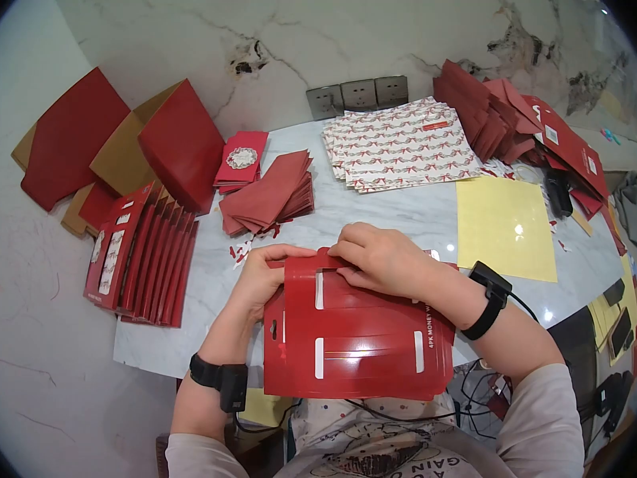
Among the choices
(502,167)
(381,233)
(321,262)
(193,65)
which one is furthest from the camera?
(193,65)

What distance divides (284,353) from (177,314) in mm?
223

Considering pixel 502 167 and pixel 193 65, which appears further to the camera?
pixel 193 65

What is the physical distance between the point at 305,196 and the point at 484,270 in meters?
0.308

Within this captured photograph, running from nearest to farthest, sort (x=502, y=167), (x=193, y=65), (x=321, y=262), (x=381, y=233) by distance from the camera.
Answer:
1. (x=381, y=233)
2. (x=321, y=262)
3. (x=502, y=167)
4. (x=193, y=65)

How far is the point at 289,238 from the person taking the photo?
16.48 inches

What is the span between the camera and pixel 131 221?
324 mm

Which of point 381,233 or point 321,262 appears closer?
point 381,233

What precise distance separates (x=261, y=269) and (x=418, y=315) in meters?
0.221

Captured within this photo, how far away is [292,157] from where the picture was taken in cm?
47.1

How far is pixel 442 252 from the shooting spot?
34.4 centimetres

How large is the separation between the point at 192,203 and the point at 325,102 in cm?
39.8

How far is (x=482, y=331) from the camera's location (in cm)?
23.0

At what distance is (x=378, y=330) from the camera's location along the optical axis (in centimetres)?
30.9

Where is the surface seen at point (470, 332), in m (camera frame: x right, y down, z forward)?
(0.187, 0.114, 0.241)

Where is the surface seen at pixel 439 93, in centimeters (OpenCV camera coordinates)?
(31.2, -36.5, 48.7)

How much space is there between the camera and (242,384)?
24.8cm

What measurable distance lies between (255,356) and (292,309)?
0.327 feet

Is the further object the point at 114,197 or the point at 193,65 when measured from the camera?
the point at 193,65

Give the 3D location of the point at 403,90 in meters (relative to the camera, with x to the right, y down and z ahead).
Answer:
(0.219, -0.372, 0.509)

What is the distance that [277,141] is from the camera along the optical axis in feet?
1.912

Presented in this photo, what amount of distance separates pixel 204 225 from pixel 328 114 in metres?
0.410

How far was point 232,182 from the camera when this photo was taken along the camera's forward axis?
0.496 m
